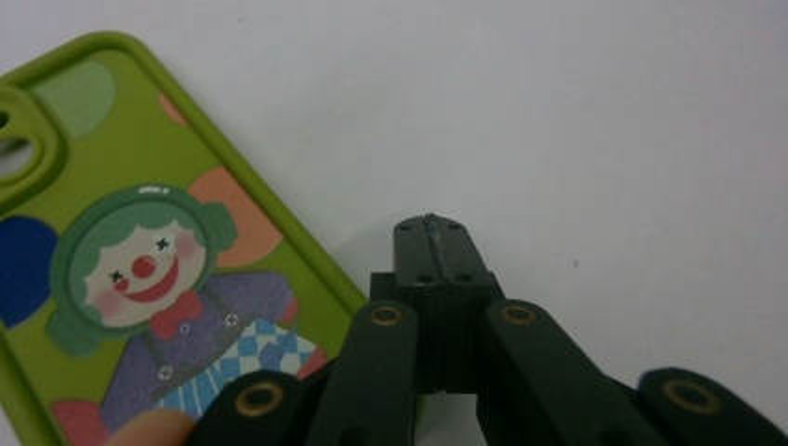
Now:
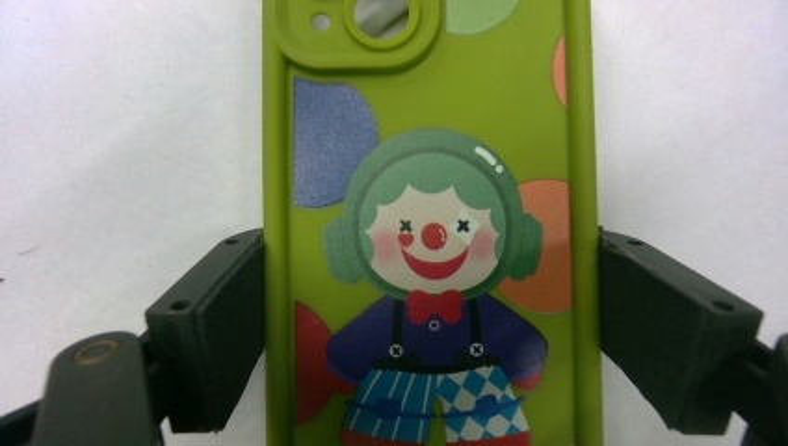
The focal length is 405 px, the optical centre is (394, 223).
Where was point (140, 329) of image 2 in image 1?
out of view
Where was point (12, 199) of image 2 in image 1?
out of view
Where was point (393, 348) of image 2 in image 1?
moved
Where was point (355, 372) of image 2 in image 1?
moved
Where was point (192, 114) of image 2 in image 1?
out of view
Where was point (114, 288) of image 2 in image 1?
out of view
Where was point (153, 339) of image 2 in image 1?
on the gripper
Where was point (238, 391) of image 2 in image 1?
on the gripper
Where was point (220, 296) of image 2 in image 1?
on the gripper
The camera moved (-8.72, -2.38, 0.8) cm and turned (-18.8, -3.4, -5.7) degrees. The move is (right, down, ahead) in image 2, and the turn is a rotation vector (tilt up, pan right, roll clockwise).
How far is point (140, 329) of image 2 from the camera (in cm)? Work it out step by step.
Match in image 1: out of view, so can't triangulate
Estimated depth ≈ 10.4 cm
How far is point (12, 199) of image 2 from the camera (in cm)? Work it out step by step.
Match in image 1: out of view, so can't triangulate
Estimated depth ≈ 10.5 cm
